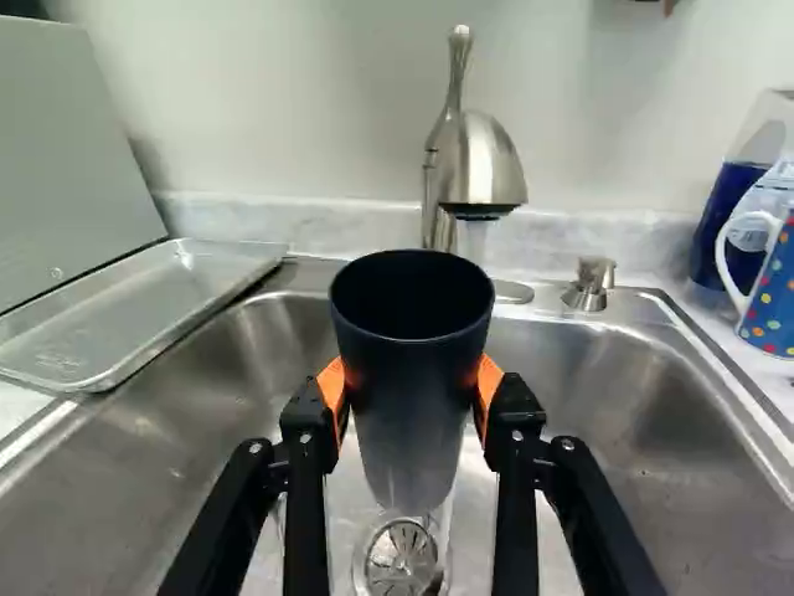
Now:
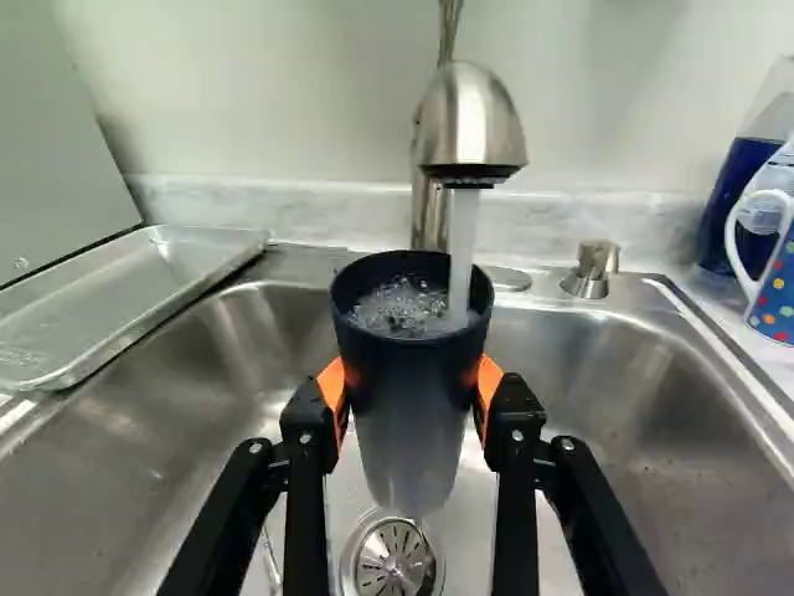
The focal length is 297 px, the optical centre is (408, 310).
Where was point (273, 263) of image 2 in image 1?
[291, 275]
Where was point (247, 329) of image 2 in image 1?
[265, 337]
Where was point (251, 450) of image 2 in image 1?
on the gripper
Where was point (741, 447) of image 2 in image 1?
[730, 454]
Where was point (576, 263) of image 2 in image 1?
[575, 278]
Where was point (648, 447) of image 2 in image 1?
[645, 453]
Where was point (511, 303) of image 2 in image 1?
[514, 314]
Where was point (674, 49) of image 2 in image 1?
[666, 81]
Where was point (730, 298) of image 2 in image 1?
[722, 311]
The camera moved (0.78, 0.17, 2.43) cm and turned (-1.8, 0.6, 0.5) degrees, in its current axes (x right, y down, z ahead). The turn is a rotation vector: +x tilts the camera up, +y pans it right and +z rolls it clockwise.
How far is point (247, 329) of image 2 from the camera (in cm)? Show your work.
Same point in image 1: (265, 337)
Lens distortion: small
With the camera's turn undone = (265, 337) rotated by (1.8, -0.6, -0.5) degrees = (262, 329)
Shift in x = 262 − 247 = 15 px
Pixels from centre = 262 − 408 = -146 px
Depth = (focal length × move right − pixels from centre × move ahead) ÷ shift = (297 × 0.78 − (-146) × 2.43) ÷ 15 = (231.66 − (-354.78)) ÷ 15 = 586.44 ÷ 15 = 39.1 cm
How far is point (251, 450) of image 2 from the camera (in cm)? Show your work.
Same point in image 1: it moves with the camera, so can't triangulate
Depth by eye ≈ 11.8 cm
